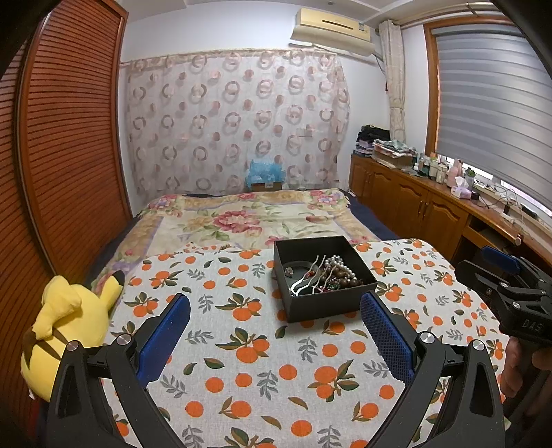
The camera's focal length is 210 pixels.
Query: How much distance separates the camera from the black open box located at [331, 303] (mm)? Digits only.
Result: 267
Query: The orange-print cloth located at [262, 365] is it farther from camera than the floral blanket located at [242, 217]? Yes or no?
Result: no
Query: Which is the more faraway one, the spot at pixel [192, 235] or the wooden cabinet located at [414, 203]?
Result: wooden cabinet located at [414, 203]
